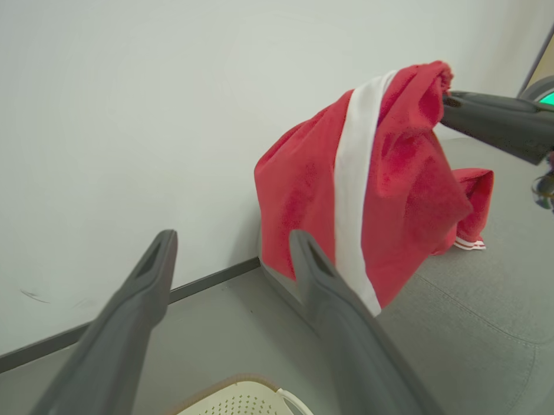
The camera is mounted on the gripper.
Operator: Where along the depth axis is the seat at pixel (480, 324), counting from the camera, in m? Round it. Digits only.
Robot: 0.43
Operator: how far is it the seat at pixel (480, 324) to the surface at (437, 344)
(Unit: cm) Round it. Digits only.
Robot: 7
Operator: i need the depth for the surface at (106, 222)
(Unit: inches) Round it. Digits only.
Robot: 20
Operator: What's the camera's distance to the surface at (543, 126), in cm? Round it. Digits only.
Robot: 16
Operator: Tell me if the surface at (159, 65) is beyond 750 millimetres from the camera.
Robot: No.
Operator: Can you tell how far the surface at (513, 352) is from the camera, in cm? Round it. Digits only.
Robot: 41
